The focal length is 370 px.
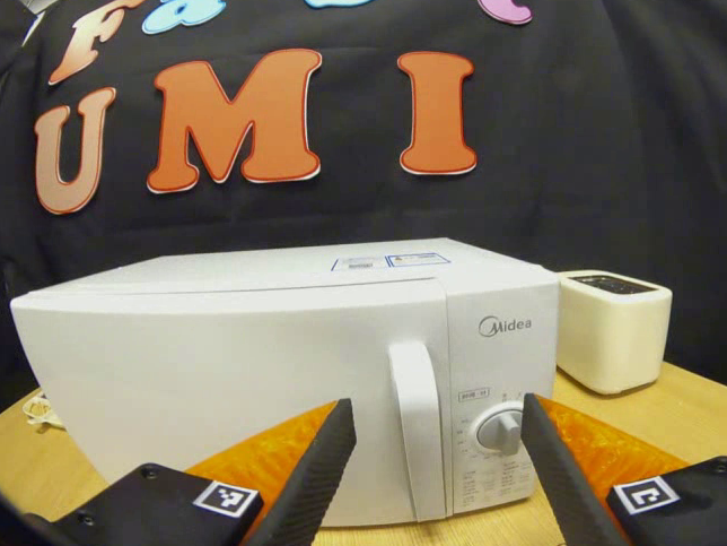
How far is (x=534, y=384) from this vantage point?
199 millimetres

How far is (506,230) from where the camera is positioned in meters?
0.720

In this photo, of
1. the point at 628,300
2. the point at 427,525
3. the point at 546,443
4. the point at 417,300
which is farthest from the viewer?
the point at 628,300

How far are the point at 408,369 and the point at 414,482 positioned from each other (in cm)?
10.7

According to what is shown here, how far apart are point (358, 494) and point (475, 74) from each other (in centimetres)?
84.9

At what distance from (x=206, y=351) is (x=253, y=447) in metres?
0.092

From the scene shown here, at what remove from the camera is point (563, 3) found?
62.6 centimetres

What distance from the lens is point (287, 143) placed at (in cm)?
65.0

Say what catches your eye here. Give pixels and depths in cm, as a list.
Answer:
- white microwave (238, 370): 19.4 cm
- small cream appliance (613, 327): 35.1 cm
- dial (501, 429): 19.8 cm

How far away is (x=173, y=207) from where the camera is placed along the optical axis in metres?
0.650

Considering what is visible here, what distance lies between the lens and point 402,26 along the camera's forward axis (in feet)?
2.054

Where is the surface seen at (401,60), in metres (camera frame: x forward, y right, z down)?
(0.637, 0.060, -0.505)

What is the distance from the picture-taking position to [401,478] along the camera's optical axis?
0.705 feet

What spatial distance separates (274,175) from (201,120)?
0.699 ft

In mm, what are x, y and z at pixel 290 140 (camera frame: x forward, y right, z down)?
(650, -150, -285)

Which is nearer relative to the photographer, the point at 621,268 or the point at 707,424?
the point at 707,424

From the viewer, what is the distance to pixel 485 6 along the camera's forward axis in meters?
0.629

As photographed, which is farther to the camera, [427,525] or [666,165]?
[666,165]
